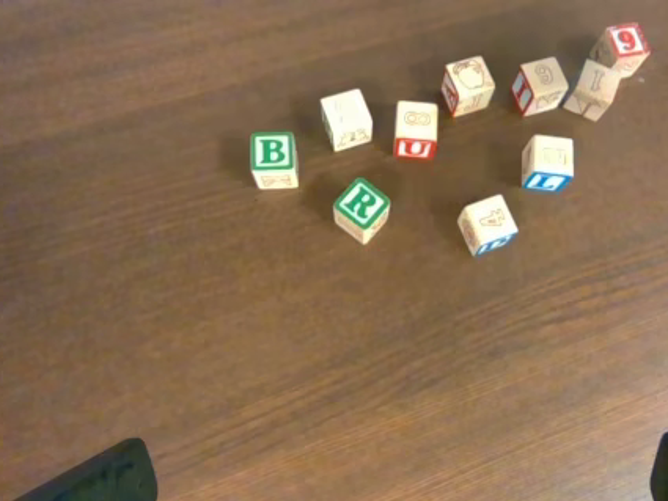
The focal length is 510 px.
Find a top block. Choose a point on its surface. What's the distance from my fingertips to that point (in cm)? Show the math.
Where the fingertips would meet: at (401, 464), depth ≈ 9.5 cm
Top block: at (620, 52), depth ≈ 40.7 cm
Ahead = object depth - fingertip depth = 40.7 - 9.5 = 31.2 cm
Right of the fingertips ≈ 17.3 cm
Down from the fingertips ≈ -22.0 cm
Distance = √(ahead² + right² + down²) = √(31.2² + 17.3² + (-22.0)²) = 41.9 cm
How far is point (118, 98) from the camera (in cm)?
39.2
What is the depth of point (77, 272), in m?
0.357
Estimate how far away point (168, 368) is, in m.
0.346
